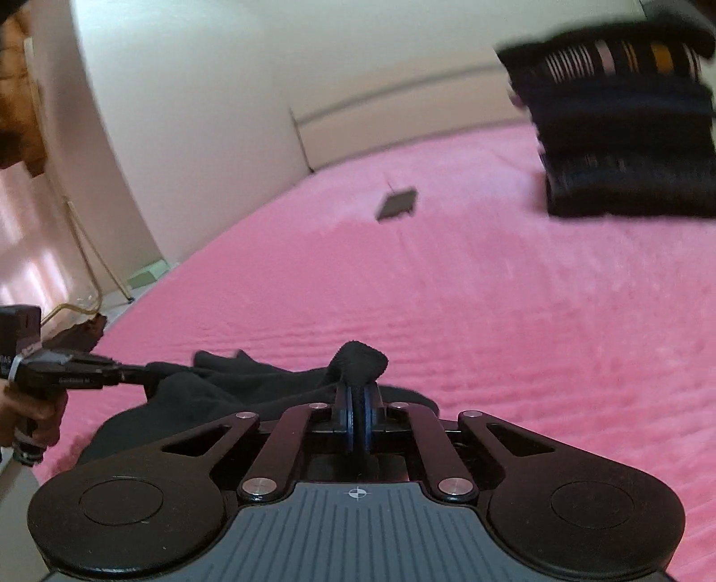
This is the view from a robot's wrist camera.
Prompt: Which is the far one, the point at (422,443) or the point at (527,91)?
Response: the point at (527,91)

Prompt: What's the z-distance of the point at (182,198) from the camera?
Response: 1071 mm

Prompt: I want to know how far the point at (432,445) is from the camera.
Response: 74 mm

